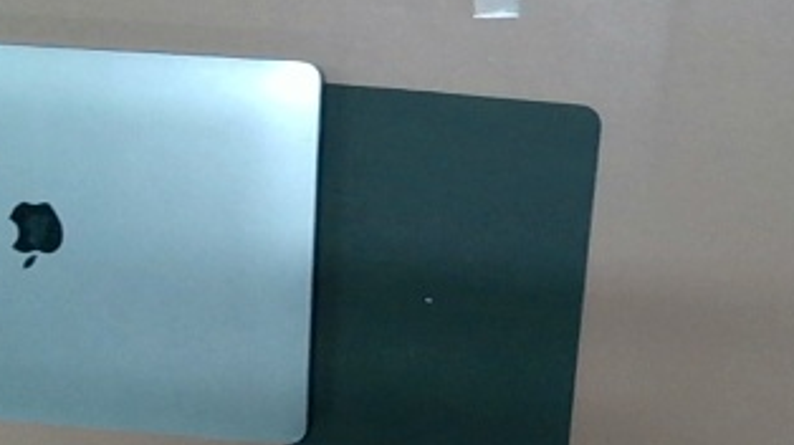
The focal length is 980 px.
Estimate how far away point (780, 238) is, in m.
0.527
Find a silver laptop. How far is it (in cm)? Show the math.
Pixel: (34, 233)
Endpoints: (32, 419), (53, 48)
Size in the image = sqrt((53 - 32)**2 + (419 - 48)**2) = 372 px
Actual size ~ 20.9 cm
Distance = focal length * actual size / size in the image = 980 * 20.9 / 372 = 55.1 cm
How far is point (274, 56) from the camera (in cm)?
53.1
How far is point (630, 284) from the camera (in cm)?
53.4
